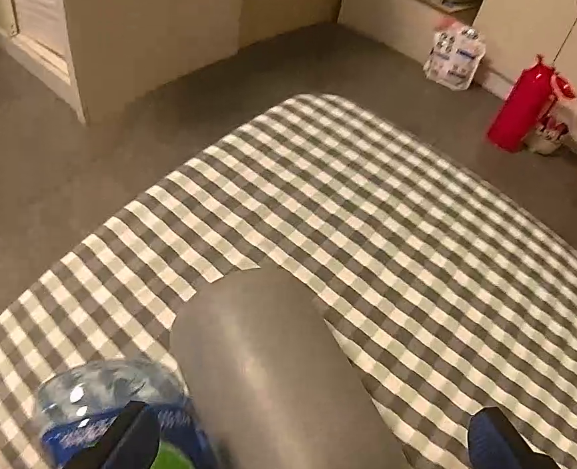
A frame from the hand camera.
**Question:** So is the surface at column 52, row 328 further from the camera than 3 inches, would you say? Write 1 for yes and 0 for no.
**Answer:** 1

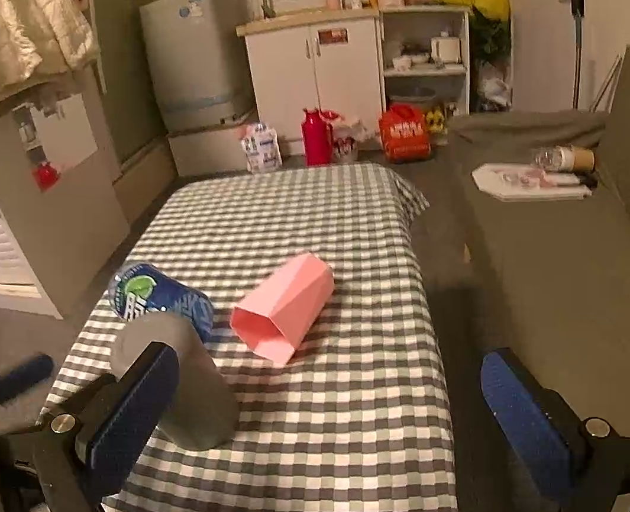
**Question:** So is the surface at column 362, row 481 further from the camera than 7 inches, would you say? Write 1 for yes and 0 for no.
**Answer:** 1

